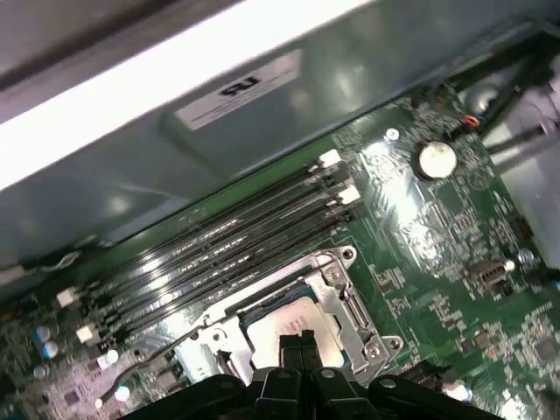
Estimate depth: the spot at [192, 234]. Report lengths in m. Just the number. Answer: 0.186
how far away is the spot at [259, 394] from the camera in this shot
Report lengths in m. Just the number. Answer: 0.098
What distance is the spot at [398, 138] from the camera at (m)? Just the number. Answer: 0.191
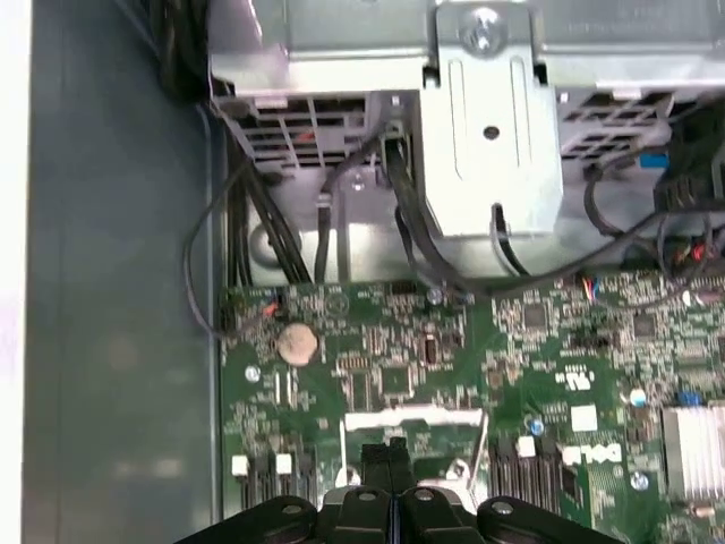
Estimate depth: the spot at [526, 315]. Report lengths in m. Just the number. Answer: 0.233
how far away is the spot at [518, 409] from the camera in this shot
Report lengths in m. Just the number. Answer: 0.229
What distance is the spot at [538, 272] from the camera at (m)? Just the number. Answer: 0.247
